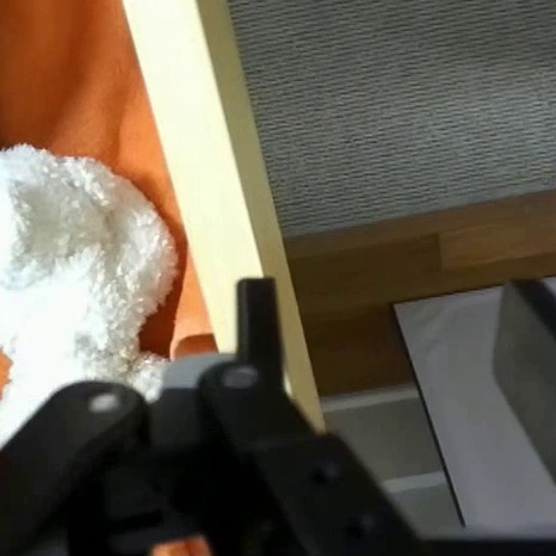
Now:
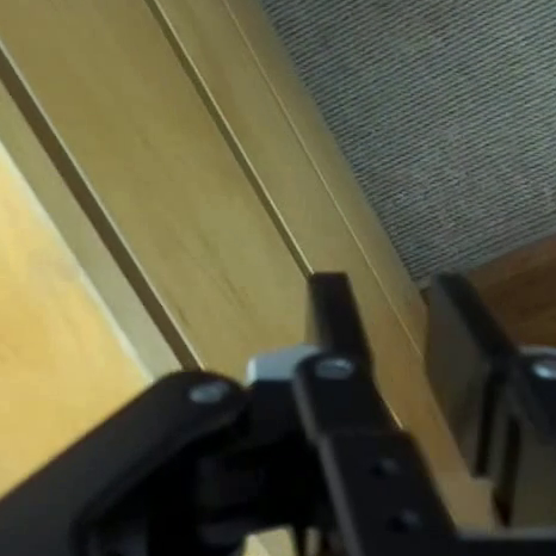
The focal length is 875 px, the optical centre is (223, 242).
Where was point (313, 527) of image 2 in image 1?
on the gripper
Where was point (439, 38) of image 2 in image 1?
hidden
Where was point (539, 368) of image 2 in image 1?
on the gripper
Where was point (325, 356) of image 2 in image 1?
on the gripper
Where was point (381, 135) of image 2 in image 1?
hidden
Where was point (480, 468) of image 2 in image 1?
on the gripper
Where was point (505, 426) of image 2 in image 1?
on the gripper
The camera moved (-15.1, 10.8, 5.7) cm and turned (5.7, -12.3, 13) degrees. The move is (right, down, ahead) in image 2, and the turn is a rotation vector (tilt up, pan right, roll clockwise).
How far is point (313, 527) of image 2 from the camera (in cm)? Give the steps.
Match in image 1: it moves with the camera, so can't triangulate
Depth ~ 10.8 cm
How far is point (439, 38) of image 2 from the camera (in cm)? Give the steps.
Match in image 1: hidden, so can't triangulate
Depth ~ 99.8 cm
